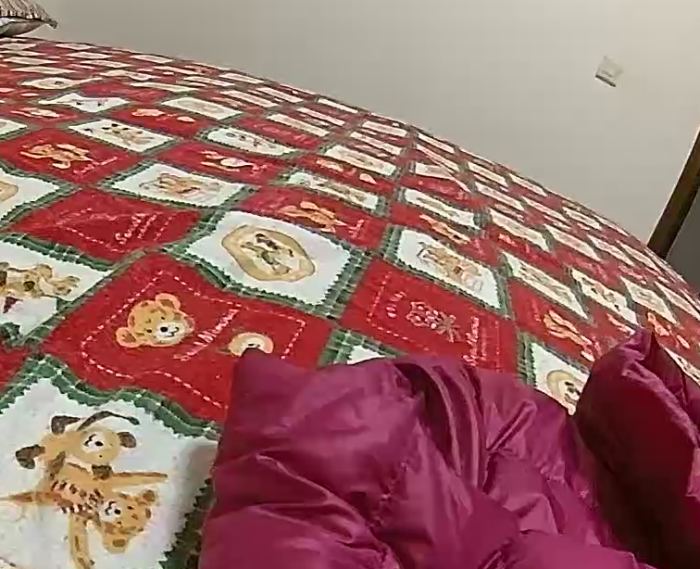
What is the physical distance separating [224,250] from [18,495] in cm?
18.8

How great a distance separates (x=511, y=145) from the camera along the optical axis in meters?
1.955

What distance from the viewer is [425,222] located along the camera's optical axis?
0.480 meters

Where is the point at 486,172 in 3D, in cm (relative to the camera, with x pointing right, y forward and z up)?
(23.8, 96.3, 19.9)

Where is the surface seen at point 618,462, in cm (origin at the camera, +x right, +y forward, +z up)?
(11.3, 20.9, -6.2)

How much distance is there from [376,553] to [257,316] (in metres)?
0.152

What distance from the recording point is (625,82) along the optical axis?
6.026ft

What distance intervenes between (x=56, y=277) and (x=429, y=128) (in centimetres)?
183.4

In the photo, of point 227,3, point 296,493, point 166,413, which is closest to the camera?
point 296,493

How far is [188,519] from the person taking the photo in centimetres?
14.3

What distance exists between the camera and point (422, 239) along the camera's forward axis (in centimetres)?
43.0

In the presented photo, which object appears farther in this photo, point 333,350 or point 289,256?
point 289,256

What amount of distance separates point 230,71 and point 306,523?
115.4 cm

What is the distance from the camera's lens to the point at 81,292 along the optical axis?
0.229m

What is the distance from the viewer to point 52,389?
0.562ft

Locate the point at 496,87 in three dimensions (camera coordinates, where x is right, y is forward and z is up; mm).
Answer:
(529, 1882, 701)

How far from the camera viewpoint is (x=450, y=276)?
1.244 feet

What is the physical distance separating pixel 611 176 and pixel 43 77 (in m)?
1.895

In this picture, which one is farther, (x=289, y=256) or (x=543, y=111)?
(x=543, y=111)

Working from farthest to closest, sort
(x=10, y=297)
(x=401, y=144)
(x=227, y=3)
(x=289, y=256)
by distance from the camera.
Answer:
(x=227, y=3)
(x=401, y=144)
(x=289, y=256)
(x=10, y=297)

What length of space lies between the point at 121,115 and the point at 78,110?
4.5 cm

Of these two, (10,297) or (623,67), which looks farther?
(623,67)

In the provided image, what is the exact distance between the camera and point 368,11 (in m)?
1.792
